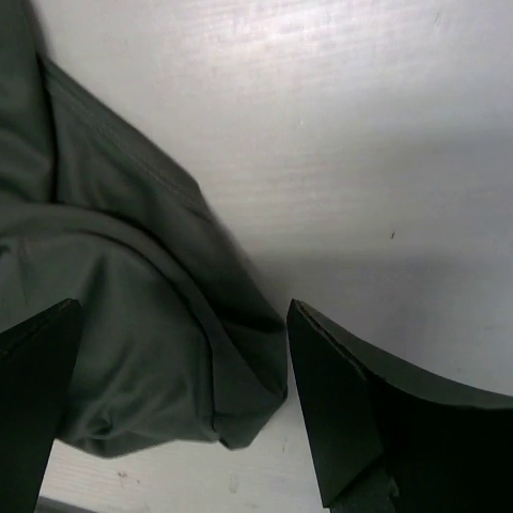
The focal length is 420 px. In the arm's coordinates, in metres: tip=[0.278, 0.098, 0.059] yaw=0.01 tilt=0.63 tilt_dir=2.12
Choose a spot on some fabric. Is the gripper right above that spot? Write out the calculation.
Fabric: at (13, 198)
Going straight down, the gripper lands at: (220, 271)
Offset right in the picture ≈ -0.101 m
Offset up in the picture ≈ 0.027 m
Picture right, in the arm's axes = (cos(yaw), sin(yaw)) = (cos(0.01), sin(0.01)) = (1.000, 0.010)
Picture up, in the arm's axes = (-sin(yaw), cos(yaw)) = (-0.010, 1.000)
Move = offset right · picture right + offset up · picture up = -0.101 · (1.000, 0.010) + 0.027 · (-0.010, 1.000) = (-0.101, 0.026) m
Target = tip + move = (0.278, 0.098) + (-0.101, 0.026) = (0.177, 0.124) m
Length of the move = √((-0.101)² + 0.026²) = 0.104 m
Lined up (within 0.02 m)? 0.104 ≥ 0.02, so no
